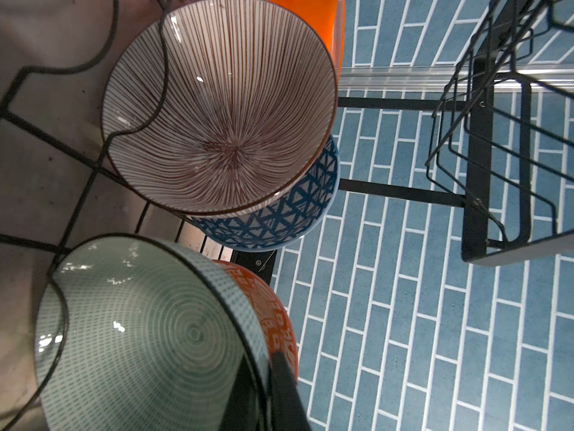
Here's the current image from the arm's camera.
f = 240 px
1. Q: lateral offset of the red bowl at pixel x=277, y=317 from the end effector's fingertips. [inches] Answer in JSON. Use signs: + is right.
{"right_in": 0.5}
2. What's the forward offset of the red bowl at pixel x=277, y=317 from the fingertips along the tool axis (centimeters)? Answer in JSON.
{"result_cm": 4.9}
